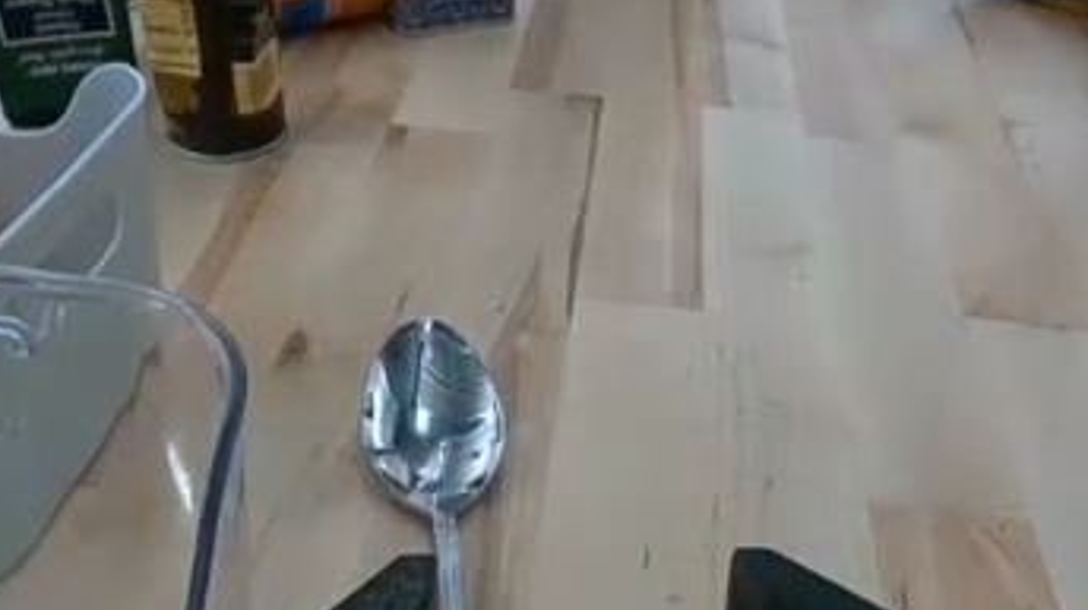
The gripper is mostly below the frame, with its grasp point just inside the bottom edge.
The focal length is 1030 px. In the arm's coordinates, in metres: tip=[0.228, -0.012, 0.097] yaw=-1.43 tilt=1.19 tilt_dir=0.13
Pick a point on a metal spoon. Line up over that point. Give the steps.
Metal spoon: pixel (434, 437)
Going straight down, the gripper lands: below the picture
Offset right in the picture ≈ -0.024 m
Offset up in the picture ≈ 0.129 m
Picture right, in the arm's axes = (cos(yaw), sin(yaw)) = (cos(-1.43), sin(-1.43)) = (0.140, -0.990)
Picture up, in the arm's axes = (-sin(yaw), cos(yaw)) = (0.990, 0.140)
Move = offset right × picture right + offset up × picture up = -0.024 × (0.140, -0.990) + 0.129 × (0.990, 0.140) = (0.124, 0.042) m
Target = tip + move = (0.228, -0.012) + (0.124, 0.042) = (0.352, 0.030) m
Length of the move = √(0.124² + 0.042²) = 0.131 m
Lined up before the move (within 0.02 m)? 0.131 ≥ 0.02, so no
